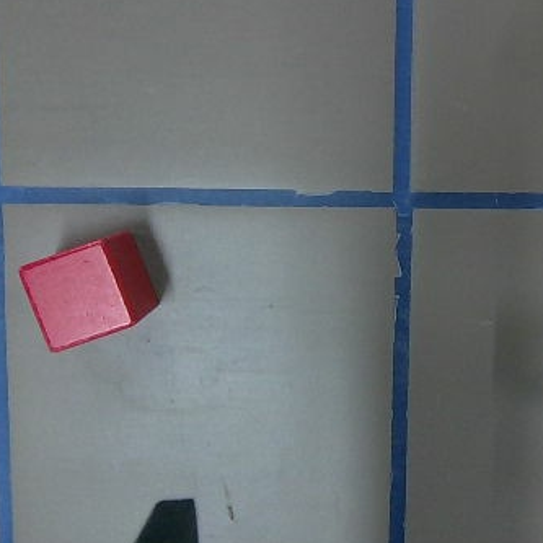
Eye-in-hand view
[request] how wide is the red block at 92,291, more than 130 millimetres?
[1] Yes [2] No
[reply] 2
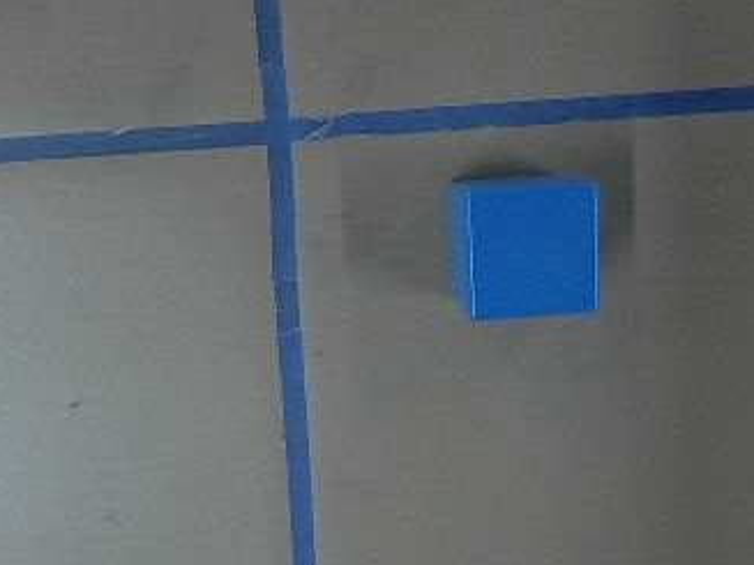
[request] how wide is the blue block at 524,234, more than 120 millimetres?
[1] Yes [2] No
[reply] 2
